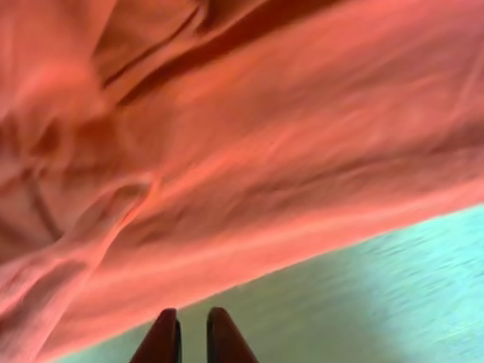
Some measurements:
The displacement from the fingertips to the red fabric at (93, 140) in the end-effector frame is 2.6 centimetres left, 3.6 centimetres up and 2.8 centimetres forward.
